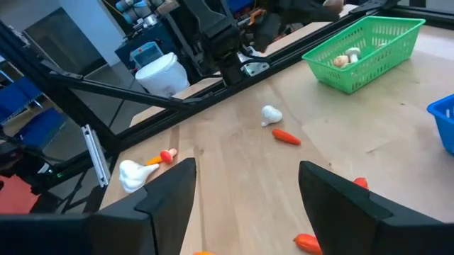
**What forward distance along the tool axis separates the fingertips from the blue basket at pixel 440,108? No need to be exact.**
approximately 13 cm

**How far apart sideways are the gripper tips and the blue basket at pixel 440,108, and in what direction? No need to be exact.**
right: 21 cm

